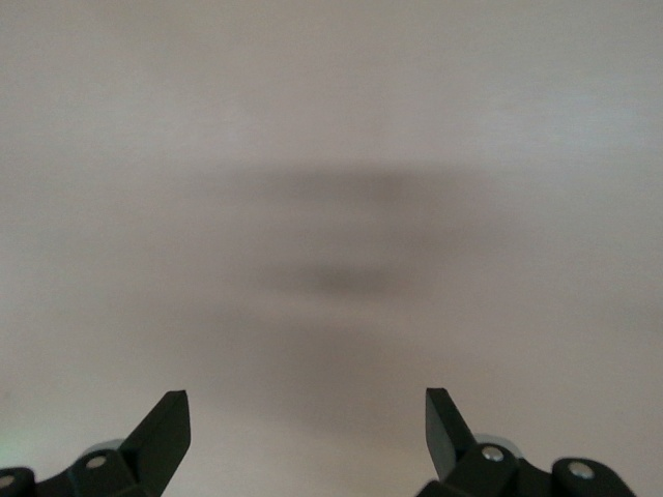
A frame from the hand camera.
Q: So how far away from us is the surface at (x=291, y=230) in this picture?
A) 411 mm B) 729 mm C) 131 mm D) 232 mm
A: A
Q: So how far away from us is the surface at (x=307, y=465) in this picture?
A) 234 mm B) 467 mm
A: B
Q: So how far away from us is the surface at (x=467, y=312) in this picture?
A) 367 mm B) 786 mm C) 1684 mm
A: A
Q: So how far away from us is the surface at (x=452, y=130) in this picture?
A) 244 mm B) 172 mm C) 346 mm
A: C
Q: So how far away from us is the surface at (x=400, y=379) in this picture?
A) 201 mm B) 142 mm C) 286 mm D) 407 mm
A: D
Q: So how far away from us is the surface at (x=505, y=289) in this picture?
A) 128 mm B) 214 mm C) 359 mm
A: C
